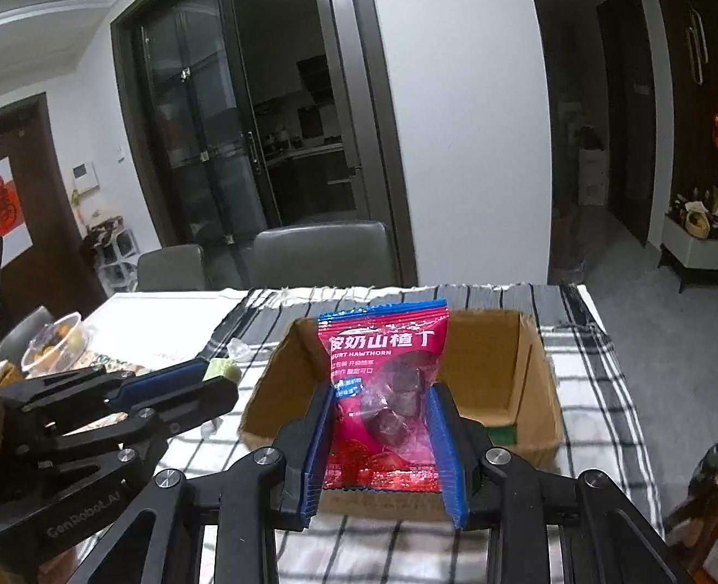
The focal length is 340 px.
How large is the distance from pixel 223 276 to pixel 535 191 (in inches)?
71.43

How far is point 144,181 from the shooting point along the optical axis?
1700 millimetres

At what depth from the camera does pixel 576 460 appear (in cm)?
27.7

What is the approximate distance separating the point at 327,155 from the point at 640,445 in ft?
11.476

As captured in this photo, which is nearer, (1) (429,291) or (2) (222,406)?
(2) (222,406)

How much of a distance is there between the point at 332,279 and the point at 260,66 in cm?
356.0

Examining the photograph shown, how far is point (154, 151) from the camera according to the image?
66.18 inches

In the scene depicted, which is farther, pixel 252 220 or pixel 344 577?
pixel 252 220

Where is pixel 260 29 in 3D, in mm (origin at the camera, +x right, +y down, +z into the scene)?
(-1149, -2894, 2797)

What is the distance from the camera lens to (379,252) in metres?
0.715

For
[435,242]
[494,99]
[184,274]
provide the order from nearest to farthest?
[184,274], [494,99], [435,242]

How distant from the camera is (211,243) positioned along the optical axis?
6.335ft

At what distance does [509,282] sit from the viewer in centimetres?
141.8

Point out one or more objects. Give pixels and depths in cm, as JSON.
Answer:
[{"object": "red hawthorn snack packet", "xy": [384, 396], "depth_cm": 11.5}]

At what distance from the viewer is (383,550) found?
25.4 centimetres

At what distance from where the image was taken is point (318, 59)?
2.925 meters

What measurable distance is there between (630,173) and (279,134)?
12.039 ft

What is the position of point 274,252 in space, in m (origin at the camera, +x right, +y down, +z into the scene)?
(-0.207, -0.097, 0.805)
